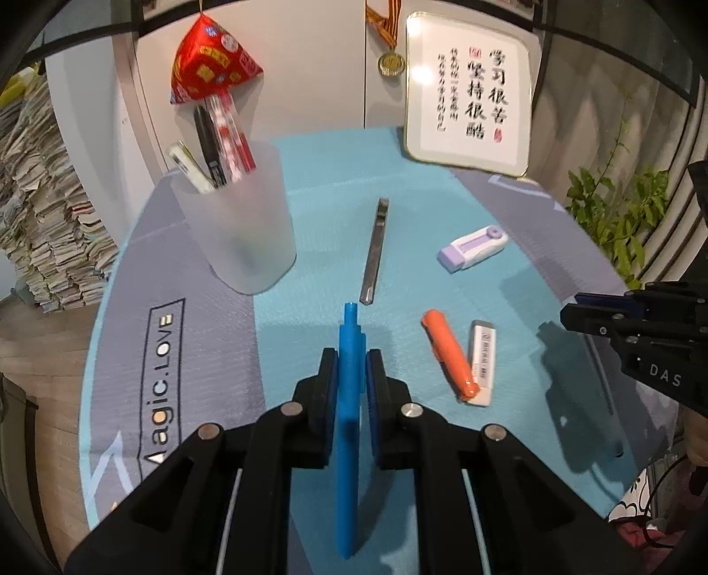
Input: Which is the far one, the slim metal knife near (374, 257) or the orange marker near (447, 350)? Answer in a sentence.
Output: Between the slim metal knife near (374, 257) and the orange marker near (447, 350), the one lying at greater depth is the slim metal knife.
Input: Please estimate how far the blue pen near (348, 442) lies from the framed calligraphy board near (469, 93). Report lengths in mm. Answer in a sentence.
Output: The distance of the blue pen near (348, 442) from the framed calligraphy board near (469, 93) is about 412 mm.
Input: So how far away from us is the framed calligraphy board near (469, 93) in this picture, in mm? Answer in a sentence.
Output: The z-distance from the camera to the framed calligraphy board near (469, 93) is 279 mm.
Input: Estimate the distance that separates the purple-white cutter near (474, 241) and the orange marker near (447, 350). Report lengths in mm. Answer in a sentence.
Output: The purple-white cutter near (474, 241) and the orange marker near (447, 350) are 111 mm apart.
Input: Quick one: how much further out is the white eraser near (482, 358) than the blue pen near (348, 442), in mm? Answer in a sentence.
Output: The white eraser near (482, 358) is more remote from the camera than the blue pen near (348, 442) by 53 mm.
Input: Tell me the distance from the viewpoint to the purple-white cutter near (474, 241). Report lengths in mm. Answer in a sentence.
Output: The camera depth at the purple-white cutter near (474, 241) is 222 mm.
